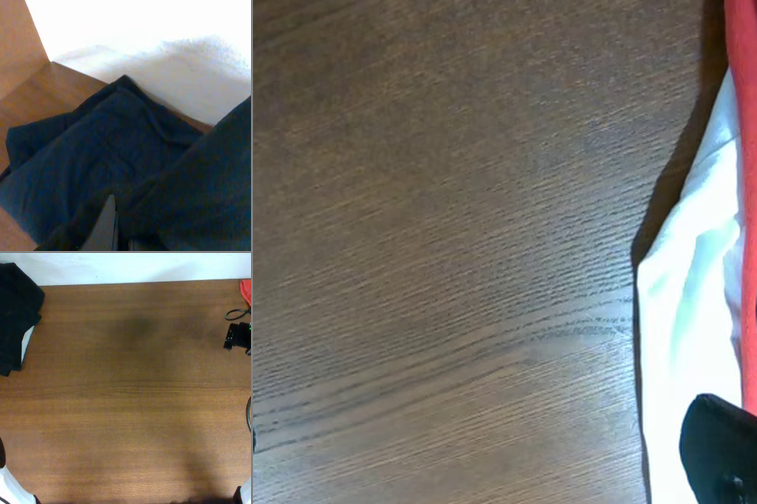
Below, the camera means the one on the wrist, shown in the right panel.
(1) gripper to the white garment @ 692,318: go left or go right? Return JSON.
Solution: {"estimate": "right"}
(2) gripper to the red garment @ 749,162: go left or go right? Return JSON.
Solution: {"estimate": "right"}
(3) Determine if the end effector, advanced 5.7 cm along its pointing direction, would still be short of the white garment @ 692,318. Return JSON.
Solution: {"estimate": true}
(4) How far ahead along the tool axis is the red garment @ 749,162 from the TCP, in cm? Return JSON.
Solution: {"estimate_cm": 11}
